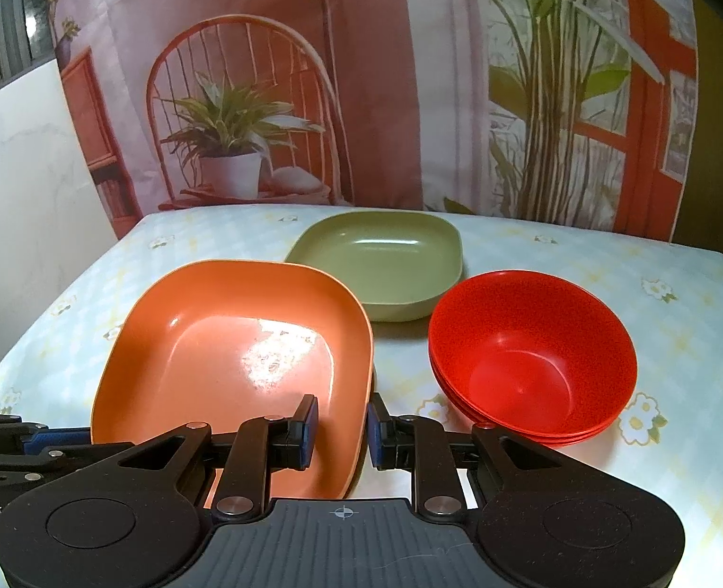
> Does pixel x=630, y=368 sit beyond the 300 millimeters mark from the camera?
No.
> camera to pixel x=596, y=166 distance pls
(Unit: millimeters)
About 364 millimeters.
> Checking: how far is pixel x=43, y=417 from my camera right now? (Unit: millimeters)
About 212 millimeters.
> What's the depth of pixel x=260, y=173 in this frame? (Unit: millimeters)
About 559 millimeters.
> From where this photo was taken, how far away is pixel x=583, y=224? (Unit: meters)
About 0.417 meters.
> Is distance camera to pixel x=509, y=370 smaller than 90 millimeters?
No.
